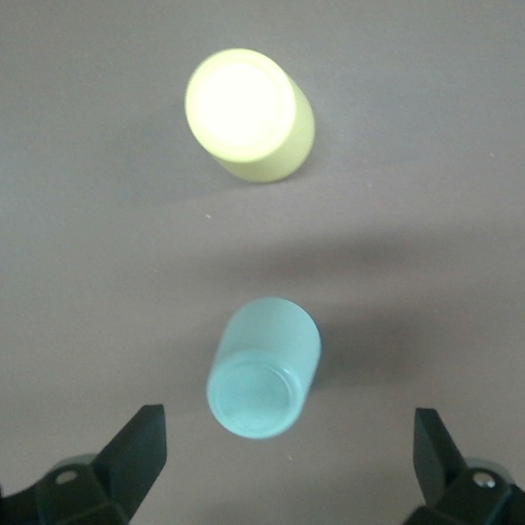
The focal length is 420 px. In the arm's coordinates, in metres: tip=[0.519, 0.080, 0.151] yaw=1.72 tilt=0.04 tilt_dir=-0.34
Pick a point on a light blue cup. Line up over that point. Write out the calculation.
Light blue cup: pixel (267, 358)
Going straight down, the gripper lands at: (308, 316)
Offset right in the image: about -0.021 m
Offset up in the image: about -0.004 m
Image right, in the arm's axes = (cos(yaw), sin(yaw)) = (cos(1.72), sin(1.72)) = (-0.149, 0.989)
Image up, in the arm's axes = (-sin(yaw), cos(yaw)) = (-0.989, -0.149)
Move = offset right * image right + offset up * image up = -0.021 * (-0.149, 0.989) + (-0.004) * (-0.989, -0.149) = (0.007, -0.020) m
New position = tip + move = (0.519, 0.080) + (0.007, -0.020) = (0.526, 0.060) m
Distance to move = sqrt(0.007^2 + (-0.020)^2) = 0.021 m
Already lined up (within 0.02 m)? 0.021 >= 0.02, so no
